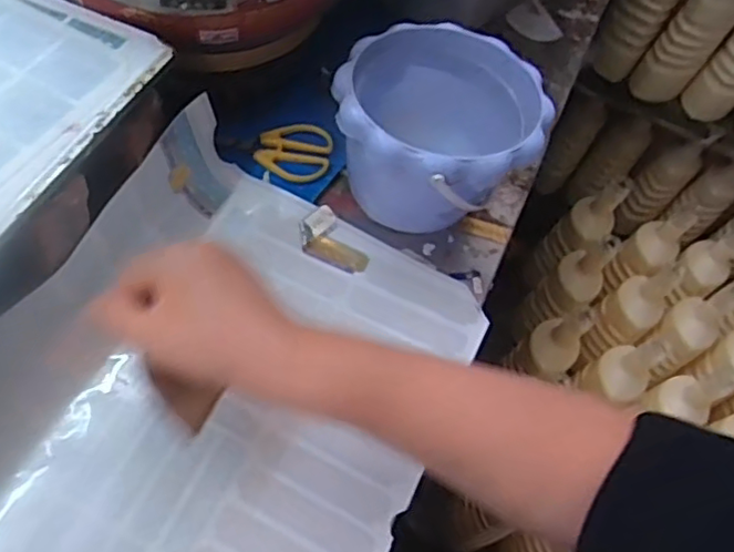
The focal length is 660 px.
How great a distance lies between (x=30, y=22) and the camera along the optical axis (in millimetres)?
447

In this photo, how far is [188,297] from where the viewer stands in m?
0.35

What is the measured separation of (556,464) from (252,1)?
346 millimetres

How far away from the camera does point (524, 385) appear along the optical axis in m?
0.36

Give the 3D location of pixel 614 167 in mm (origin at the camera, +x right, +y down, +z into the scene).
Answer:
(437, -193, 1314)

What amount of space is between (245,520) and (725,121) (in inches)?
42.26

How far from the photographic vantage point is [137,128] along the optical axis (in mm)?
437

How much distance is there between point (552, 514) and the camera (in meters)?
0.35

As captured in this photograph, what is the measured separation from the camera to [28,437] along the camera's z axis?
41.2 centimetres

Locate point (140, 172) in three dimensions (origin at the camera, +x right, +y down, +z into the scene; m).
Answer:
(-0.168, -0.075, 0.463)

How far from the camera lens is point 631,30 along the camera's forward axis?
1114 mm

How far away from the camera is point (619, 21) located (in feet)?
3.69

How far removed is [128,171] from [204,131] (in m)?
0.09

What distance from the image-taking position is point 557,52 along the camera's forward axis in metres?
0.75

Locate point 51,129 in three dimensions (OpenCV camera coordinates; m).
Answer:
(-0.202, -0.093, 0.396)

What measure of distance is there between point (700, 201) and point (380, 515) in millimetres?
1047

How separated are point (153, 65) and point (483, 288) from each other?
0.999 feet

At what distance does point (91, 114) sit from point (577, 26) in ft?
1.87
